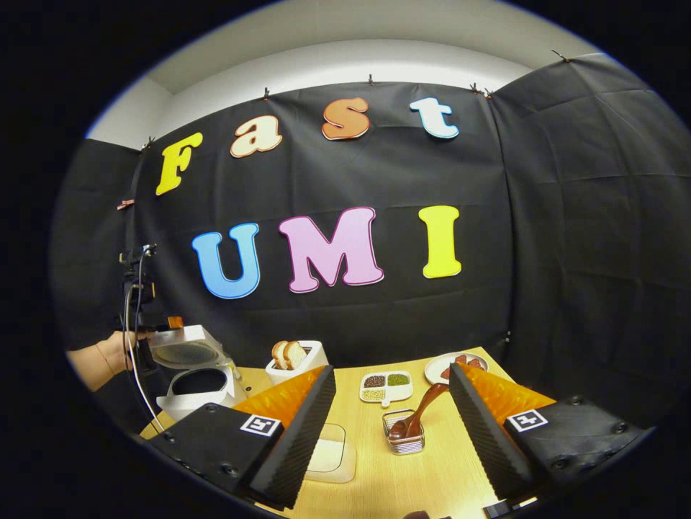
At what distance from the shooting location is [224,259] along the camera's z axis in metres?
0.868

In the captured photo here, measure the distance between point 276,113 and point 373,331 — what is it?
115.2 centimetres

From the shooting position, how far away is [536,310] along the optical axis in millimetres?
678

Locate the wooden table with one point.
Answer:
[431, 476]

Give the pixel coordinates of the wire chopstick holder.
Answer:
(404, 438)

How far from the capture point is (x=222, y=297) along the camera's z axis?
2.870 feet

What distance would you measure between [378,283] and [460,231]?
0.390 metres

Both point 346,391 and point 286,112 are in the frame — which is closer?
point 346,391

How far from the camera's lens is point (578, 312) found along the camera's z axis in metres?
0.478

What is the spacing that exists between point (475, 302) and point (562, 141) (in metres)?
0.845

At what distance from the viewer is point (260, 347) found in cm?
89.0

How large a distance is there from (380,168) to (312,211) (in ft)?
1.046

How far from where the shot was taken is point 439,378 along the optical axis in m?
0.545

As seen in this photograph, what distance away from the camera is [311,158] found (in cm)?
83.3

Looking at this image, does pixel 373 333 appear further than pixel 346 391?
Yes

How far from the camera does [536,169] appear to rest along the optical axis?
0.625 meters

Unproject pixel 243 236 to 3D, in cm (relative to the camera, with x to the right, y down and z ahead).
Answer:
(-41.2, -10.2, 86.3)

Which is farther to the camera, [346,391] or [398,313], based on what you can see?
[398,313]

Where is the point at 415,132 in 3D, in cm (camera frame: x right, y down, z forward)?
(26.5, -61.1, 80.5)
